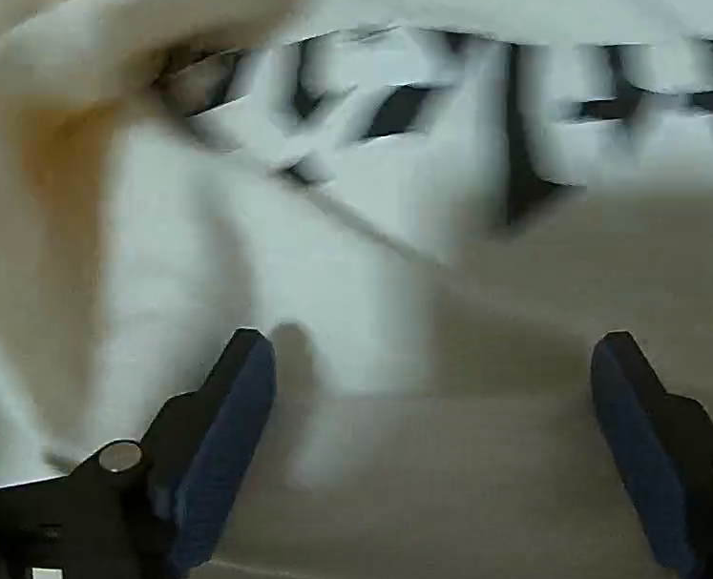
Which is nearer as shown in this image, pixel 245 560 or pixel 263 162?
pixel 245 560

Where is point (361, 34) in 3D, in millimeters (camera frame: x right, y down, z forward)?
(0, -83, 181)

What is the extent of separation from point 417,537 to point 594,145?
0.11m

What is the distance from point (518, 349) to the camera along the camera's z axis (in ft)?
0.42

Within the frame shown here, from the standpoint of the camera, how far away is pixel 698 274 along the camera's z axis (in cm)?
12.8

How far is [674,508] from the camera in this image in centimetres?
7.3

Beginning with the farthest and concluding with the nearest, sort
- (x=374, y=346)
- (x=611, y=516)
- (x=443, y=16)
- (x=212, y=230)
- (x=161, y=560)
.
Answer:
(x=443, y=16), (x=212, y=230), (x=374, y=346), (x=611, y=516), (x=161, y=560)

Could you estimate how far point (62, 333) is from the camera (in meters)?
0.15

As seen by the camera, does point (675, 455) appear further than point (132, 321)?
No

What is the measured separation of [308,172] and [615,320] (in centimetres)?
9.2

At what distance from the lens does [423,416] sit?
12.7 cm

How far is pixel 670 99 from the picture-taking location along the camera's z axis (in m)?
0.15

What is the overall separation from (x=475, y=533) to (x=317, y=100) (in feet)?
0.43

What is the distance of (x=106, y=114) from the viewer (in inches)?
7.16

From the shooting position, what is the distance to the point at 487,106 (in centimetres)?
16.4

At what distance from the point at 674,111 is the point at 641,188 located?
1.20 inches

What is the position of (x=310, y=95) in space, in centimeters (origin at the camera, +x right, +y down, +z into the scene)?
(-1.5, -6.0, 17.6)

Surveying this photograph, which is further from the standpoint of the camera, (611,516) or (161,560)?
(611,516)

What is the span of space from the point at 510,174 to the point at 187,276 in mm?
92

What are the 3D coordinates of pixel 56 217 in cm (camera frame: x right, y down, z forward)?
(-9.4, -1.8, 16.6)

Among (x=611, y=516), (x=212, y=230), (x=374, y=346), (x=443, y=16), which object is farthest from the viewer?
(x=443, y=16)

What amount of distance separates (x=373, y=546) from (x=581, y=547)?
0.139 feet

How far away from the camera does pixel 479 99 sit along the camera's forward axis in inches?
6.51
